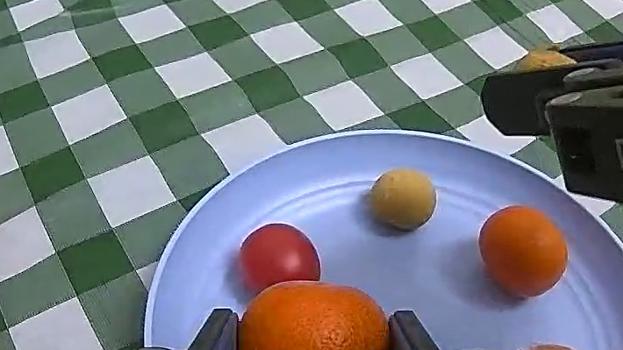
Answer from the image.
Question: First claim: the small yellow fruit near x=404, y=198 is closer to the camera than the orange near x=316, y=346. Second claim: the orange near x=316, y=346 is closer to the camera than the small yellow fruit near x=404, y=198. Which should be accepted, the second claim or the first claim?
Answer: The second claim

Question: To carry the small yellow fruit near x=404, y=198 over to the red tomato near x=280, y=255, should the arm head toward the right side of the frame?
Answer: No

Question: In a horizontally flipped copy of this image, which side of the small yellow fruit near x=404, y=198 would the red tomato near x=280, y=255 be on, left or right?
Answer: Right

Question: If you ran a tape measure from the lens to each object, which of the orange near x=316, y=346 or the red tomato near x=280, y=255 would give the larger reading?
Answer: The red tomato

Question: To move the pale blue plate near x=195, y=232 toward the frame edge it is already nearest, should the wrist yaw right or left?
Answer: Right

